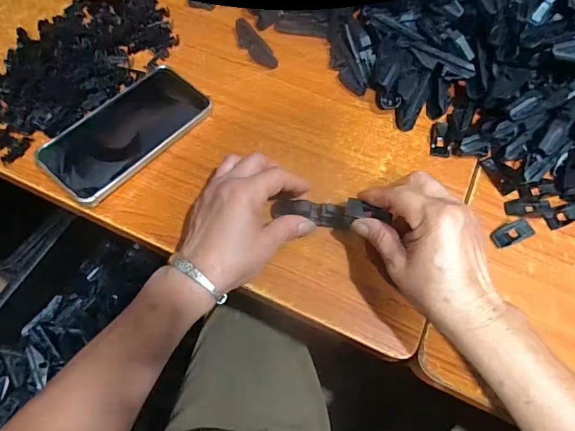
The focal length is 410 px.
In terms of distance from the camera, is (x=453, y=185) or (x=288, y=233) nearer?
(x=288, y=233)

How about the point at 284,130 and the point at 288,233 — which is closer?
the point at 288,233

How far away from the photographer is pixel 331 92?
461mm

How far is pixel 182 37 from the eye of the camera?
19.35 inches

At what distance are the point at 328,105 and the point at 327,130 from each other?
33mm

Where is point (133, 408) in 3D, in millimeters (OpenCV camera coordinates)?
(-111, 139, 295)

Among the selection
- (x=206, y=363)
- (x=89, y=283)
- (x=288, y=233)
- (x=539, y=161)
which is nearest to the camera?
(x=288, y=233)

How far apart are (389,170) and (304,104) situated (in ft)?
0.395

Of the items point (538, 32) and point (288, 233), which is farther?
point (538, 32)

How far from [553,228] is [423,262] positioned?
7.50 inches

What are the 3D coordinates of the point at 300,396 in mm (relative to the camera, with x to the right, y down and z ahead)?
(14, 202, 454)

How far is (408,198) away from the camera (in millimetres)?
308

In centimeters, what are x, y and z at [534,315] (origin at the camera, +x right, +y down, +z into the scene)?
(21.8, 8.9, 36.1)

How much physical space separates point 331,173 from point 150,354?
0.780 ft

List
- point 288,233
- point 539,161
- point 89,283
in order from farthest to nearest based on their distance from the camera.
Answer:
1. point 89,283
2. point 539,161
3. point 288,233

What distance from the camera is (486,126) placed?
40.6cm

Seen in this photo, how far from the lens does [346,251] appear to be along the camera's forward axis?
0.383 metres

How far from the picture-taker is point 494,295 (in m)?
0.287

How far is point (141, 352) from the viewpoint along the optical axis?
0.283 meters

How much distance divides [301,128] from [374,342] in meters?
0.233

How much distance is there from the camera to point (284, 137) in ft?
1.433

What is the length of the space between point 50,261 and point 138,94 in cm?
32.7

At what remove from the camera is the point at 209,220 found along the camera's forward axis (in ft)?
1.064
